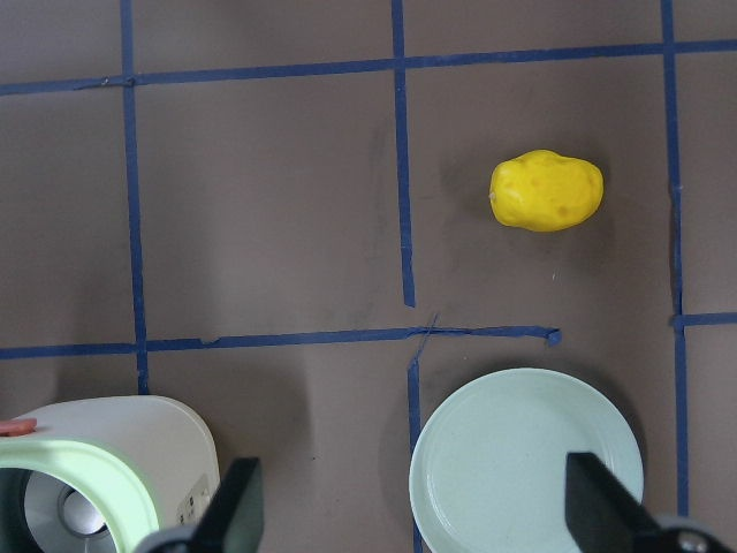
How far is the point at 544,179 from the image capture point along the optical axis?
16.73 inches

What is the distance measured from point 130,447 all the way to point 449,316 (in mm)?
275

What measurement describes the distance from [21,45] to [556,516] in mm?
645

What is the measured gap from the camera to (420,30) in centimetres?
47.6

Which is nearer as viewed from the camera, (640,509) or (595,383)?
(640,509)

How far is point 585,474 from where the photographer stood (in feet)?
0.442

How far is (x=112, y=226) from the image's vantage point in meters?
0.486

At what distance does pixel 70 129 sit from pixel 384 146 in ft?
0.933

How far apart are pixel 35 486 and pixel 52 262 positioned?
7.62 inches

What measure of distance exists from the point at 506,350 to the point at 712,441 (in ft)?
0.666

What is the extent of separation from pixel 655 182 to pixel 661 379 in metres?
0.176

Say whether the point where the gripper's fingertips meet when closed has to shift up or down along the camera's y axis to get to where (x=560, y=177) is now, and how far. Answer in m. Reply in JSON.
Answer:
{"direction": "up", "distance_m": 0.136}

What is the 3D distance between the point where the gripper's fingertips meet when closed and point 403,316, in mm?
326

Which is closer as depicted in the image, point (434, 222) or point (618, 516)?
point (618, 516)

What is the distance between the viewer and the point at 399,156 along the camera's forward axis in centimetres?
48.0

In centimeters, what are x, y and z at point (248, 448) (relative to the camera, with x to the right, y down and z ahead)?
(-11.3, 15.8, 49.1)

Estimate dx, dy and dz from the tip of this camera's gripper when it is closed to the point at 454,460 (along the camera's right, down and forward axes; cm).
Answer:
(6.2, 10.6, 31.7)

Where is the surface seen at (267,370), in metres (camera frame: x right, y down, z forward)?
(-0.094, 0.086, 0.489)

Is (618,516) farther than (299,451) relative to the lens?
No

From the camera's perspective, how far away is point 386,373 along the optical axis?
0.487 meters

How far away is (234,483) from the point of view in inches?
5.10

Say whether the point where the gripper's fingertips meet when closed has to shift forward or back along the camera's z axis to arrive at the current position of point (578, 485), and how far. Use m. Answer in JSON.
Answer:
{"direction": "back", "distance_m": 0.021}

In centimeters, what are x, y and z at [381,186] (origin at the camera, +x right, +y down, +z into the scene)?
(1.0, -8.1, 48.1)

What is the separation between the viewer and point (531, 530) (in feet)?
1.574

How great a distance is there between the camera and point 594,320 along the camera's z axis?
18.90 inches
